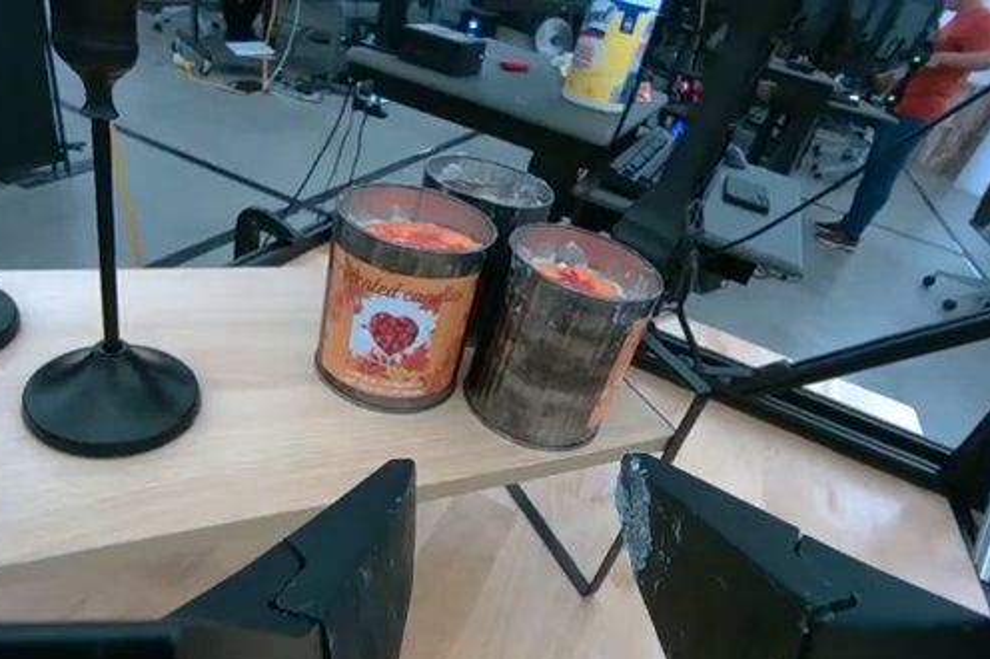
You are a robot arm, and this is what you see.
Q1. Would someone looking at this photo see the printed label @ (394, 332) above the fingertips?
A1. Yes.

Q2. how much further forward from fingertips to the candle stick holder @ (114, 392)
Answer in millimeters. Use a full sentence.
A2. Looking down the gripper's axis, the fingertips are behind the candle stick holder @ (114, 392) by 146 mm.

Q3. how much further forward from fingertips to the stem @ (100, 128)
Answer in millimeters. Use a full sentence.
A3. Looking down the gripper's axis, the fingertips are behind the stem @ (100, 128) by 126 mm.

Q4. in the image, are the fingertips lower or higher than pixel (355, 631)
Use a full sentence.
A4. In the image, the fingertips appear higher than pixel (355, 631).

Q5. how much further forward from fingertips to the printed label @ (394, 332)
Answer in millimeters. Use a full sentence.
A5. Looking down the gripper's axis, the fingertips are behind the printed label @ (394, 332) by 184 mm.

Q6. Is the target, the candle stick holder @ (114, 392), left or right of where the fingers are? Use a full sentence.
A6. Relative to the gripper, the candle stick holder @ (114, 392) is on the left.

